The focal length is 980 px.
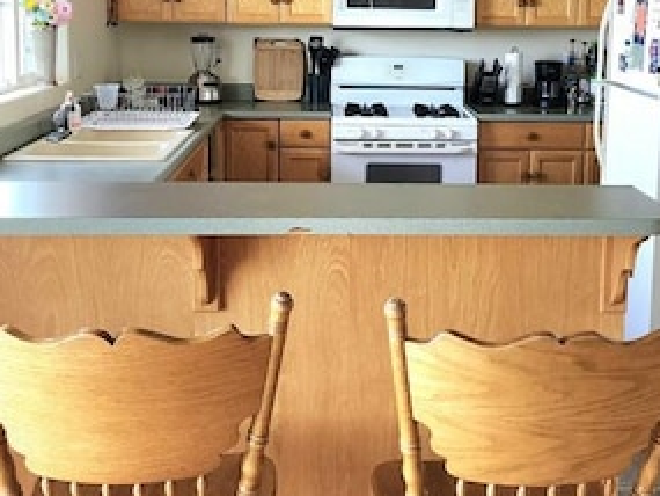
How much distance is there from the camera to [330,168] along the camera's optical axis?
4.81 metres

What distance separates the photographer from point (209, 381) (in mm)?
1378

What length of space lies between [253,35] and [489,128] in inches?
54.2

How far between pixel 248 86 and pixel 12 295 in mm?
3356

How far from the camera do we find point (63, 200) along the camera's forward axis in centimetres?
189

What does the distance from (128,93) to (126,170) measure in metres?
1.75

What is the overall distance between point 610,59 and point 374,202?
2220 millimetres

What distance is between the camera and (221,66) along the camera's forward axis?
17.0 ft

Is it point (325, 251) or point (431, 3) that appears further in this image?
point (431, 3)

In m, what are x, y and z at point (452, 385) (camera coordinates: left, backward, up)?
(-0.17, -1.36, -0.18)

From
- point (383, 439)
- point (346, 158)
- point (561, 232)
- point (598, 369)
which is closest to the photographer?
point (598, 369)

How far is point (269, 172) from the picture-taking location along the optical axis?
15.7ft

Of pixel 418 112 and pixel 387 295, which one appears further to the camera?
pixel 418 112

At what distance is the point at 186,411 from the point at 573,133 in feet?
12.0

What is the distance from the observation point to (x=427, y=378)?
4.50ft

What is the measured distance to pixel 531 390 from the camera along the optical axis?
1.35 meters

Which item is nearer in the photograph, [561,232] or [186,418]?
[186,418]

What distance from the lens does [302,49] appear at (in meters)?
5.10

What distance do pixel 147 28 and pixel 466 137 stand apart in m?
1.81

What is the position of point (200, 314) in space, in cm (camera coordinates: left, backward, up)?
(25, -200, -13)

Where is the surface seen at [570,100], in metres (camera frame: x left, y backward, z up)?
(-1.25, -4.98, 0.76)

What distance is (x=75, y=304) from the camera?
199 cm

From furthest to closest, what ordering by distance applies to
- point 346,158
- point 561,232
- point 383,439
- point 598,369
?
point 346,158 > point 383,439 > point 561,232 > point 598,369
